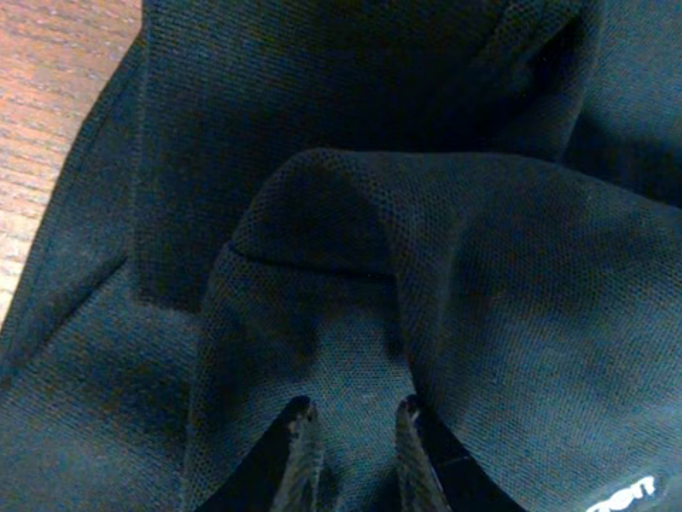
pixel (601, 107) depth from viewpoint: 11.5 cm
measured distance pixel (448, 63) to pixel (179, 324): 9.0 cm
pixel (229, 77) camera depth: 10.2 cm
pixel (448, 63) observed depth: 10.8 cm
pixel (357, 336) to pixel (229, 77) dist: 6.4 cm
